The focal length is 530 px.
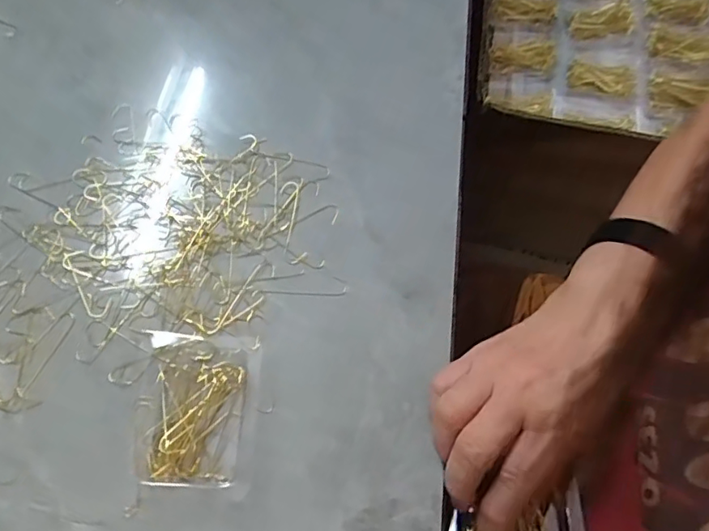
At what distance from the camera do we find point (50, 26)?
0.439 meters

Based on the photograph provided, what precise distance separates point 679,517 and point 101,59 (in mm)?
487

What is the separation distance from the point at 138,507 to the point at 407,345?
0.183 metres

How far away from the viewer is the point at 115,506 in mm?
295

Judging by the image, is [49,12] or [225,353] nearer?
[225,353]

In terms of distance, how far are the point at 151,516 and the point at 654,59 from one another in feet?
2.167

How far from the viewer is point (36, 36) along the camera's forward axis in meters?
0.434

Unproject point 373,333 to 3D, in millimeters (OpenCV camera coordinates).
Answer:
(11, 43, 343)

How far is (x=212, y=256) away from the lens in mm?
357

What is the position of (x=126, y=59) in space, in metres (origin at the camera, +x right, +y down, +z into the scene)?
(-0.188, -0.170, 0.430)

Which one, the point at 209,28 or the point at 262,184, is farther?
the point at 209,28

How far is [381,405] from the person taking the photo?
0.324 metres

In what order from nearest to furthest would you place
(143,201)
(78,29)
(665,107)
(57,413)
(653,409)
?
(653,409) < (57,413) < (143,201) < (78,29) < (665,107)

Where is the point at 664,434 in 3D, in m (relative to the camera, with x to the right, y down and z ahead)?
(0.145, 0.079, 0.260)

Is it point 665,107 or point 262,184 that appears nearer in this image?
point 262,184

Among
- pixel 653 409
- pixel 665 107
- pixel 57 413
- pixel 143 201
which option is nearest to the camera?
pixel 653 409

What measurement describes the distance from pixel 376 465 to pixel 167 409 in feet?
0.418

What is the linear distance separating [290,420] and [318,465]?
30 mm

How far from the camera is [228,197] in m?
0.376

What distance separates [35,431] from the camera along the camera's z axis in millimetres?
309

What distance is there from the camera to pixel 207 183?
1.247 ft

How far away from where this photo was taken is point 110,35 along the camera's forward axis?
44.0 centimetres

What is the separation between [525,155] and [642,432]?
35.5cm
